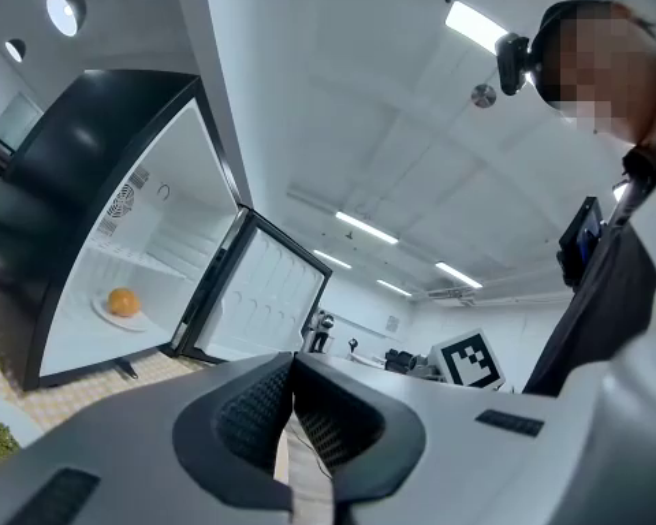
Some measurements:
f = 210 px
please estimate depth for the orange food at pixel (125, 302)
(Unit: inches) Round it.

It's about 13in away.

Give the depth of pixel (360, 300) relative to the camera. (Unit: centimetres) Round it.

Maybe 642cm.

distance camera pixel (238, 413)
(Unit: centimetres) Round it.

Somewhere near 6cm.

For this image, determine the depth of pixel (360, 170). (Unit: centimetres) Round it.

It's about 353cm away.

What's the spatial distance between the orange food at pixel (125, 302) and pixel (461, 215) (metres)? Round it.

Somewhere around 4.64m.

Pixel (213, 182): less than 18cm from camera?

no

